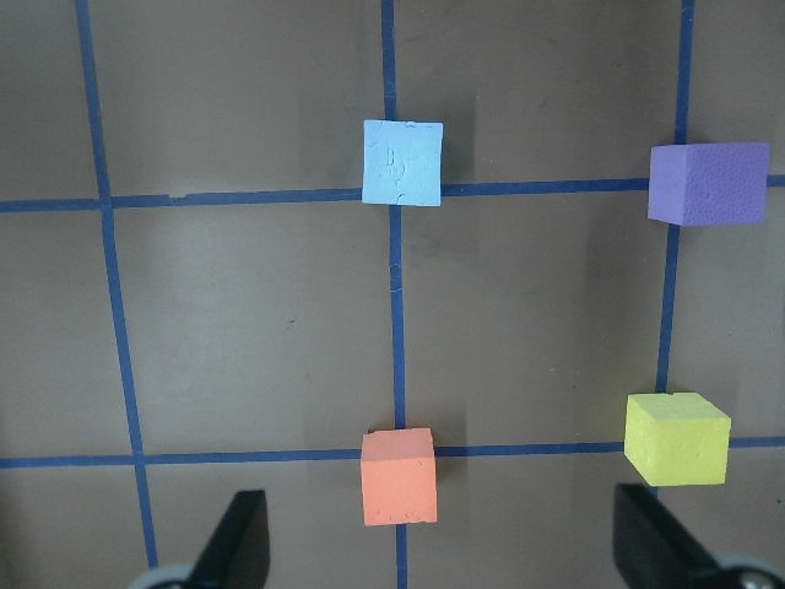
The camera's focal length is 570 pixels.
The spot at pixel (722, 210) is 6 centimeters above the table.
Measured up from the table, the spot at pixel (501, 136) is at 0 centimeters.
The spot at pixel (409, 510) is 6 centimeters above the table.
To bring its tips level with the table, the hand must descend 34 centimeters.
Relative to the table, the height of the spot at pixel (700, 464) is 6 centimeters.
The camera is 48 centimeters above the table.
